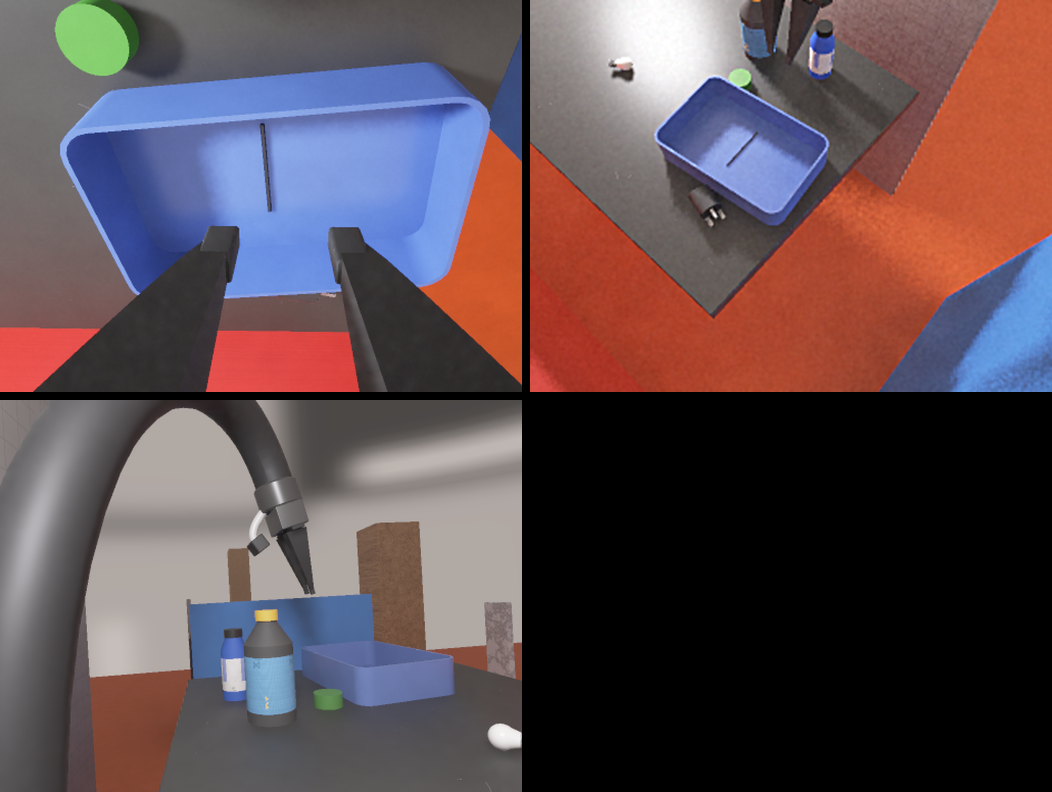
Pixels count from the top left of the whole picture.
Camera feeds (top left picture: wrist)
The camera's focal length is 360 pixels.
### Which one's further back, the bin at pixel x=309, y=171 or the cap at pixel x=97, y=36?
The bin is farther.

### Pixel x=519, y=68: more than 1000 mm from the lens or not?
no

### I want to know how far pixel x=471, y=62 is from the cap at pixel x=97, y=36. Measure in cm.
roughly 23.2 cm

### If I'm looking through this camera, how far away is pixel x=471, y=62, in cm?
I'd estimate 22.4 cm.

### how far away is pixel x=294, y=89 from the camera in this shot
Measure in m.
Roughly 0.215 m from the viewpoint.

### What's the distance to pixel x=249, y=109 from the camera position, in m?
I'd say 0.201 m.

